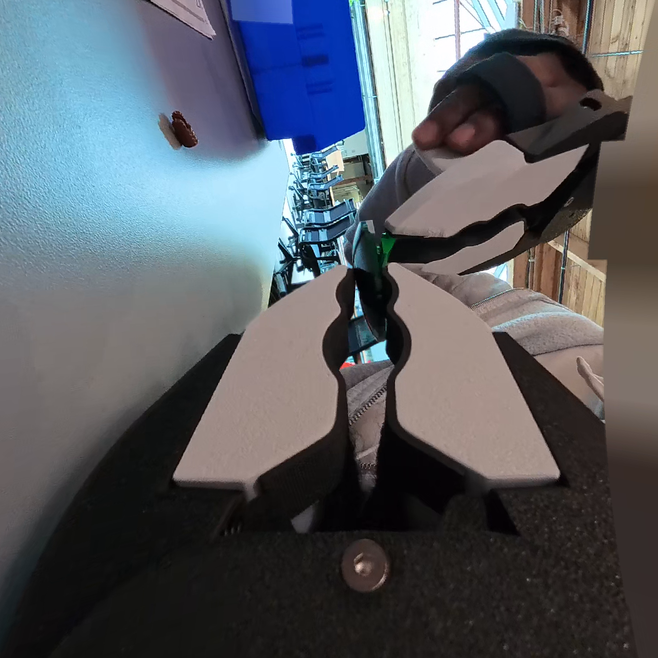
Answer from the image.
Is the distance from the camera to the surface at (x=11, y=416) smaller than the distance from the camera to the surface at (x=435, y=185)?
Yes.
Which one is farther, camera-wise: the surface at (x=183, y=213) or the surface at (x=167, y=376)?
The surface at (x=183, y=213).
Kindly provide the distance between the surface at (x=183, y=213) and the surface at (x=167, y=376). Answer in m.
0.073m.
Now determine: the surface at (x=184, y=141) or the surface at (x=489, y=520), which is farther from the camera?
The surface at (x=184, y=141).
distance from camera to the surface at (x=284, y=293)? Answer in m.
4.116m.
